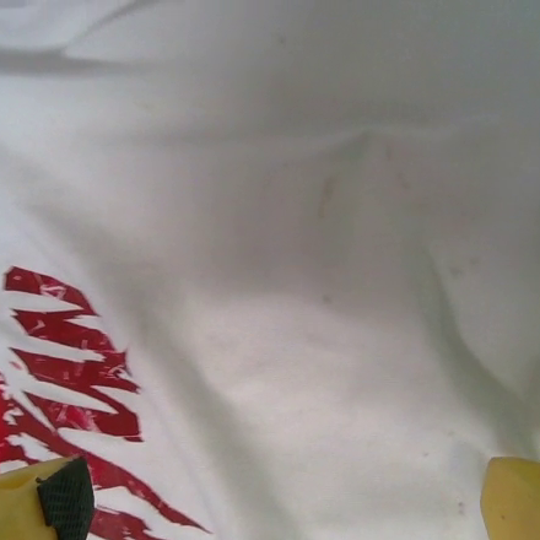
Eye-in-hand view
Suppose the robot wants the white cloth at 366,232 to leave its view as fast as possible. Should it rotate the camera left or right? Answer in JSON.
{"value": "left"}
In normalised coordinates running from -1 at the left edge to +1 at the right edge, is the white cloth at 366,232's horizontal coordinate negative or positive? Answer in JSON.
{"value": "positive"}
